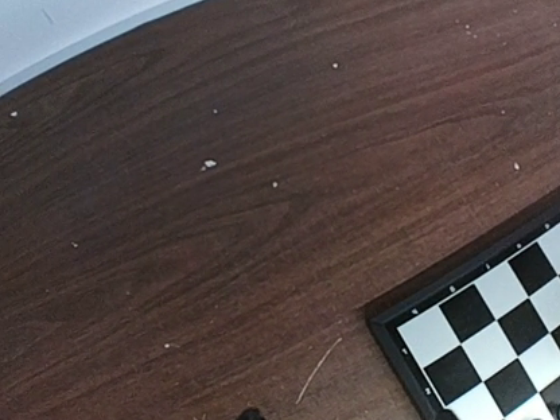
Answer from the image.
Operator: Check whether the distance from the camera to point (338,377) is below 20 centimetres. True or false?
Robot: false
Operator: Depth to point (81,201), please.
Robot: approx. 35.1 centimetres
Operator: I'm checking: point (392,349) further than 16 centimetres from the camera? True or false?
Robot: true
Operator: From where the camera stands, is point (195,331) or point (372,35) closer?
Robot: point (195,331)
